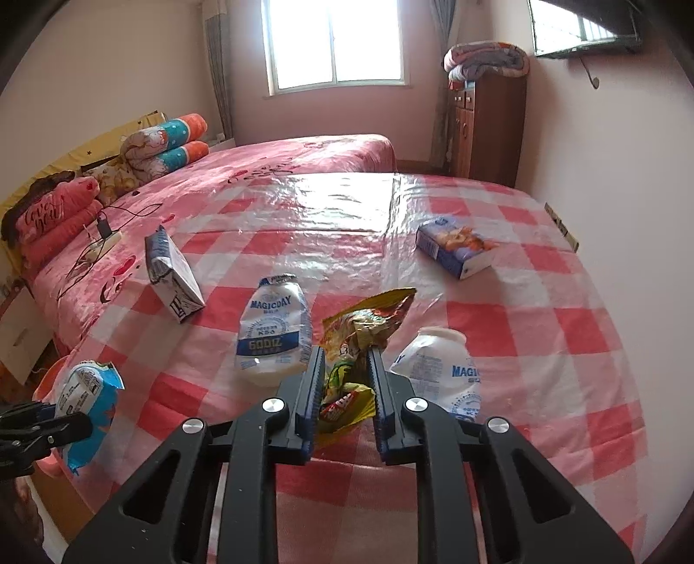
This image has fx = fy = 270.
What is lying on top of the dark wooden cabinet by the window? Folded bedding, which looks like a blanket or quilt, is lying on top of the cabinet.
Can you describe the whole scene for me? This is a bedroom with a table in front, covered in a shiny red and white checked cloth, with several packages and containers on or above it. Black gripper jaws reach in from the bottom, and another gripper at the left holds a blue and white packet. Behind the table are a bed with pink bedding, a bright window, a wooden cabinet and a wall-mounted screen.
In this picture, how far from the camera is pixel (x=403, y=158)? 2.390 meters
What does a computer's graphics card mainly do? A graphics card mainly does the calculations needed to draw images and video on a screen.
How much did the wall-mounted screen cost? I can't tell what the screen cost, because the photo doesn't show its price.
In this picture, how far from the camera is the yellow snack wrapper @ (x=362, y=334)? 0.120 meters
